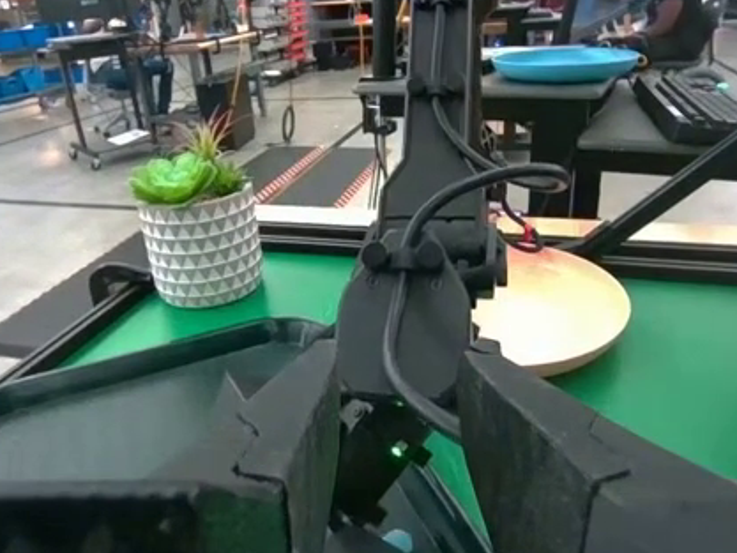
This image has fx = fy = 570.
Q1. Set the gripper width for the plant pot: how wide is it? I need it in mm.
A1. Just about 129 millimetres.

Q2. In this picture, how far from the camera is the plant pot? I need it in mm.
A2. Roughly 644 millimetres.

Q3. What is the depth value of the tray at (x=96, y=421)? I need it in mm.
A3. Approximately 510 millimetres.

